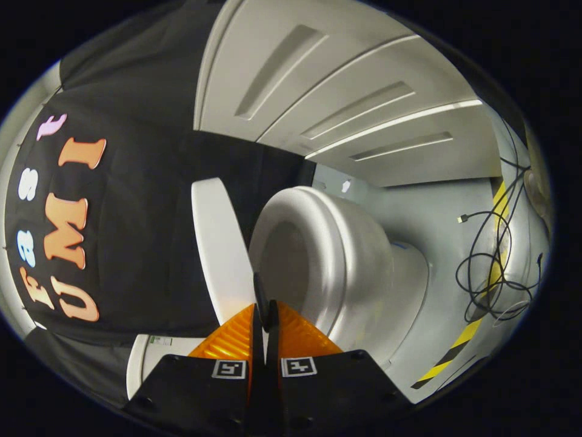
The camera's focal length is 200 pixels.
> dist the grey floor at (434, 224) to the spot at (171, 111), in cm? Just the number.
125
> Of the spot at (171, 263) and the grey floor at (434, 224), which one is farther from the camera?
spot at (171, 263)
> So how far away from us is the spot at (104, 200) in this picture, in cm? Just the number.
66
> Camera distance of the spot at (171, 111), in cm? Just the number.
77
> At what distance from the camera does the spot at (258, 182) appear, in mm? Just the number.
1086
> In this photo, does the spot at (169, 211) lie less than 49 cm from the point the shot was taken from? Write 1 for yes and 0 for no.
0
